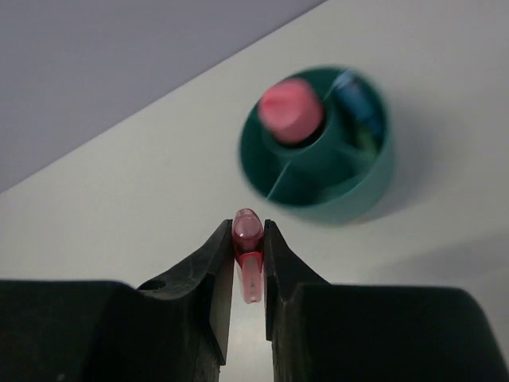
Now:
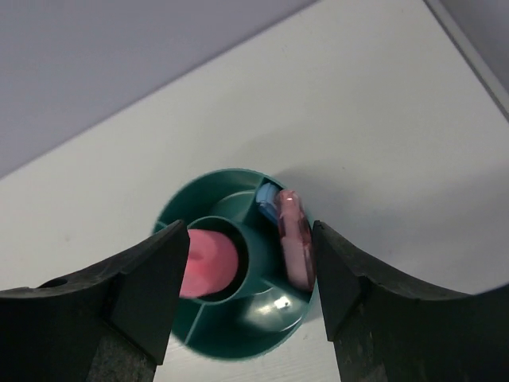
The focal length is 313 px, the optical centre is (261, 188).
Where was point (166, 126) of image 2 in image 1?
[254, 73]
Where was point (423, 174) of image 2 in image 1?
[493, 90]
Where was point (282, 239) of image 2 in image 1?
[353, 116]
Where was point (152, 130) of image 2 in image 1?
[242, 77]
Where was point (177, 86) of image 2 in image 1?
[266, 42]
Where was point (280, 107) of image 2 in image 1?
[355, 49]
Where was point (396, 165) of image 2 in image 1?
[465, 85]
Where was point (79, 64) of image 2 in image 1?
[194, 16]
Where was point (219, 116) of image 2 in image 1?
[300, 61]
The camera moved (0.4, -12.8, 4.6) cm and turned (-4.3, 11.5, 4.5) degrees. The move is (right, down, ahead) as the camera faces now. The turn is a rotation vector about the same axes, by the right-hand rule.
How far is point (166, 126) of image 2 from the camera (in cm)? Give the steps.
Same point in image 1: (254, 73)
Lens distortion: small
Without the rotation = (254, 73) rotated by (4.3, -11.5, -4.5) degrees = (178, 45)
Shift in y = 45 - 126 = -81 px
Pixels from centre = 45 - 188 = -143 px
Depth = (focal length × move down - pixels from centre × move ahead) / shift = (313 × (-12.8) - (-143) × 4.6) / (-81) = (-4006.4 - (-657.8)) / (-81) = -3348.6 / (-81) = 41.3 cm
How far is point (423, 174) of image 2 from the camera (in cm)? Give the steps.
Same point in image 1: (493, 90)
Lens distortion: small
Without the rotation = (493, 90) rotated by (4.3, -11.5, -4.5) degrees = (404, 62)
Shift in y = 62 - 174 = -112 px
Pixels from centre = 62 - 188 = -126 px
Depth = (focal length × move down - pixels from centre × move ahead) / shift = (313 × (-12.8) - (-126) × 4.6) / (-112) = (-4006.4 - (-579.6)) / (-112) = -3426.8 / (-112) = 30.6 cm
